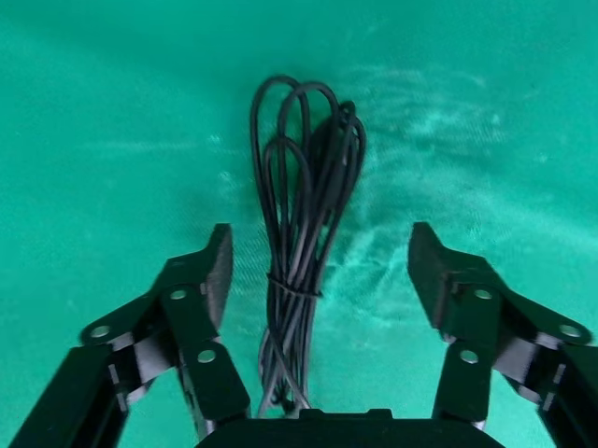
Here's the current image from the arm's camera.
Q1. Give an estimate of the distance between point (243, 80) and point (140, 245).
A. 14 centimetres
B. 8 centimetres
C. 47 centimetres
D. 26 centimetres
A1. B

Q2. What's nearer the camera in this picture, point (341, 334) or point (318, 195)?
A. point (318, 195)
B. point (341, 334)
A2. A

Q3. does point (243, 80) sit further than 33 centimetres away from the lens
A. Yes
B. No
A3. B

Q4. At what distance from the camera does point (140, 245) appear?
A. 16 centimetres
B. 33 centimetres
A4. A

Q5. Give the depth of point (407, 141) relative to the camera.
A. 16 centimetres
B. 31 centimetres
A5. A

